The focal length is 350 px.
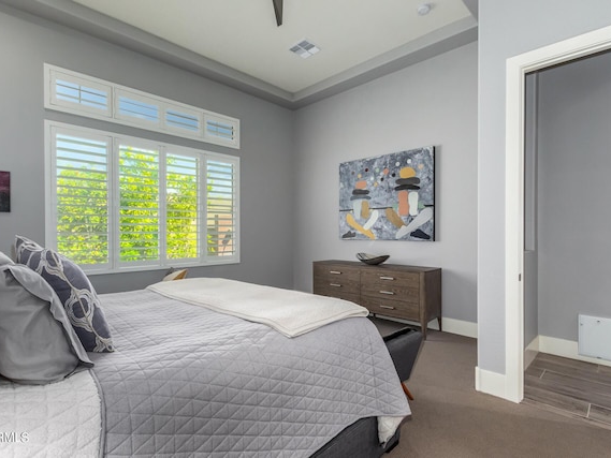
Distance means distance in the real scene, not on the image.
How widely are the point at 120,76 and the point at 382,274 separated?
11.2 ft

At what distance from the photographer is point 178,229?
3.95 metres

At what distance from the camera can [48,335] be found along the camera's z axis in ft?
3.23

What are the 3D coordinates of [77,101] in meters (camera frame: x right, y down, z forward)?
(-2.16, -1.21, 3.23)

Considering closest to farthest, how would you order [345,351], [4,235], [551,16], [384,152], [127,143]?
[345,351], [551,16], [4,235], [127,143], [384,152]

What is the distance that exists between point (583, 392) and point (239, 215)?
377cm

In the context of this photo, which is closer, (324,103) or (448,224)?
(448,224)

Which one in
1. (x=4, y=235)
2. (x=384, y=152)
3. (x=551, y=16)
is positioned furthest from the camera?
(x=384, y=152)

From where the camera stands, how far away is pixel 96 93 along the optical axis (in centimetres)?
336

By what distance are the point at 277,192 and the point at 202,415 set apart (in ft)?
13.9

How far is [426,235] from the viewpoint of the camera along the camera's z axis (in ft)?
12.6

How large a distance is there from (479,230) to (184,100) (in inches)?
136

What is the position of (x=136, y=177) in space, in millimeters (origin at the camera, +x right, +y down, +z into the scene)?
(-1789, -546, 3622)

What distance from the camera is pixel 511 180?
2.25 m

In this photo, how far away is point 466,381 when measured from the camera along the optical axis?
2552 mm

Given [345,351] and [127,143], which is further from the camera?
[127,143]

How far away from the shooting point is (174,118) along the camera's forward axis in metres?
3.96

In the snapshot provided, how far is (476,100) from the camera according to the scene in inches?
140

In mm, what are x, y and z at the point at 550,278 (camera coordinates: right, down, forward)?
(2215, 448, 3187)

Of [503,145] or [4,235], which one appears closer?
[503,145]

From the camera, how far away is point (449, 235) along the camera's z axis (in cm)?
374

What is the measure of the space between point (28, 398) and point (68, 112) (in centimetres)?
314

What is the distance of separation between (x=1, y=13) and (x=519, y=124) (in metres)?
4.13
